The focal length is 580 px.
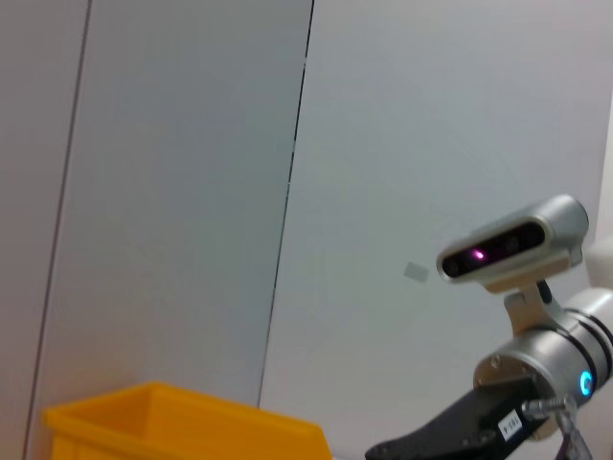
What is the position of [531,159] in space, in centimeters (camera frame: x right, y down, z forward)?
(29.0, -9.2, 73.8)

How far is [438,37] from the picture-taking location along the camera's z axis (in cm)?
78.7

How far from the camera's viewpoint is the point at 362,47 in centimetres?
82.3

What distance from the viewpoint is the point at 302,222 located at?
0.838 metres

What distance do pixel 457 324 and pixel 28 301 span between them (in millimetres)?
515

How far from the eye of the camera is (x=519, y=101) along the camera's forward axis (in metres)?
0.746

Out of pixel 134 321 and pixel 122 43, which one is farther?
pixel 134 321

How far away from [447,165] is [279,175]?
0.750ft

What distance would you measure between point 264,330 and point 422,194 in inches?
11.55

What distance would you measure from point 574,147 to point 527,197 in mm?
81

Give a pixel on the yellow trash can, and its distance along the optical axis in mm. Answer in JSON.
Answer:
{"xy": [182, 422], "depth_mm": 566}

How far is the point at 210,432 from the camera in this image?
553mm

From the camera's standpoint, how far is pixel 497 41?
76.0cm

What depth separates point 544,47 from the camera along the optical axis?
74.0 cm

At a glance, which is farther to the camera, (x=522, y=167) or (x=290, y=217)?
(x=290, y=217)

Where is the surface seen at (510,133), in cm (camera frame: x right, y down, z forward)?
(26.7, -12.6, 74.8)

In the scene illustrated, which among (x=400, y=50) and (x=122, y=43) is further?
(x=400, y=50)

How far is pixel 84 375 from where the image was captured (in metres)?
0.520
